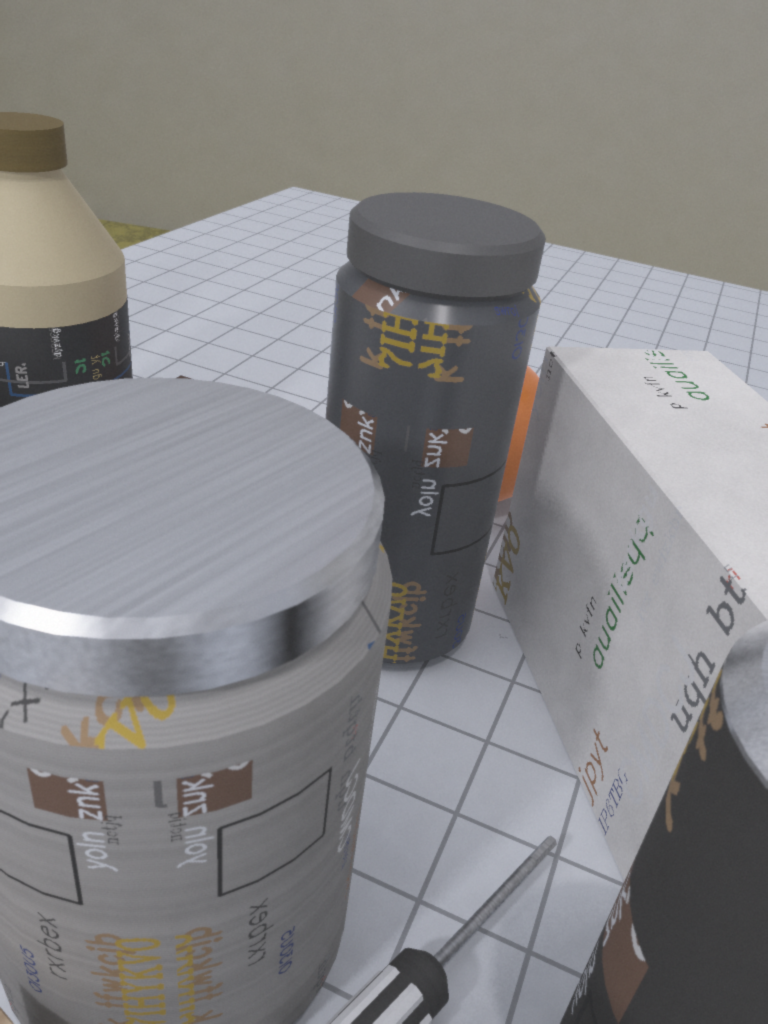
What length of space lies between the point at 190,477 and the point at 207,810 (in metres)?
0.054

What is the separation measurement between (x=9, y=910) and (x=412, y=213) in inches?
7.58

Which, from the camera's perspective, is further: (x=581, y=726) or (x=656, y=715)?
(x=581, y=726)

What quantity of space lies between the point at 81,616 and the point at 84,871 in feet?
0.166

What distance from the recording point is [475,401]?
239 millimetres

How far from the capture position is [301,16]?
2.815 m

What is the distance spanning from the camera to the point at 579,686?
264 mm

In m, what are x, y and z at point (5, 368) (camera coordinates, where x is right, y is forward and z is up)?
(-0.134, 0.298, 0.051)

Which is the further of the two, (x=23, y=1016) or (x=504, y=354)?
(x=504, y=354)

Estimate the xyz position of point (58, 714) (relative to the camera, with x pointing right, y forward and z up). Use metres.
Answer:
(-0.046, 0.120, -0.029)

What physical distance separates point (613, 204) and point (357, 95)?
97.0 cm

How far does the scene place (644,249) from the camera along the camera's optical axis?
3.028 m

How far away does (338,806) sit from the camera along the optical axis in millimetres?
159

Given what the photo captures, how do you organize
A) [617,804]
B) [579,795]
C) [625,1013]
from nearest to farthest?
[625,1013], [617,804], [579,795]

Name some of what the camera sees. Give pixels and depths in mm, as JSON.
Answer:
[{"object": "jar", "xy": [433, 390], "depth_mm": 234}]

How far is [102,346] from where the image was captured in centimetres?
31.0

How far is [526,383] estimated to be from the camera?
360 mm

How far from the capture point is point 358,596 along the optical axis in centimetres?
13.8
